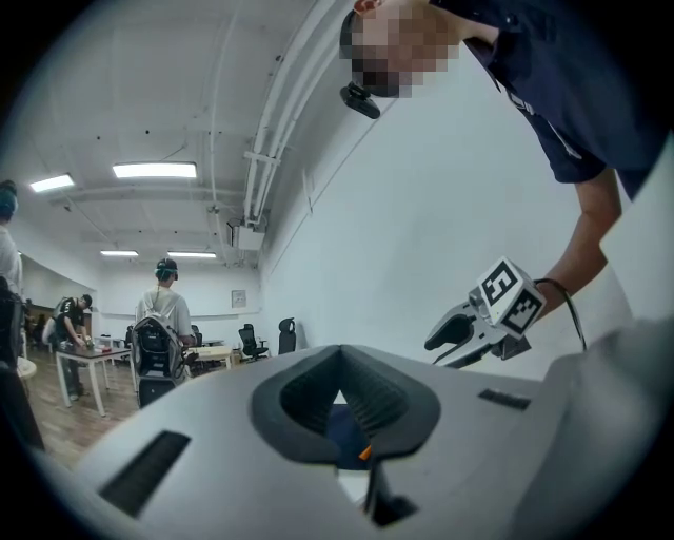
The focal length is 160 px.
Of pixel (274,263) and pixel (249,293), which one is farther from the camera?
Pixel (249,293).
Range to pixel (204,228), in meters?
3.13 metres.
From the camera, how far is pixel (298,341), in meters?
1.79 metres.
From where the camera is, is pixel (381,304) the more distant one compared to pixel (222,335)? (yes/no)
No.
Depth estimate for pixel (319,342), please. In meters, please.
1.31 metres.
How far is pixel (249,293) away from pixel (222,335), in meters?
1.56 metres.
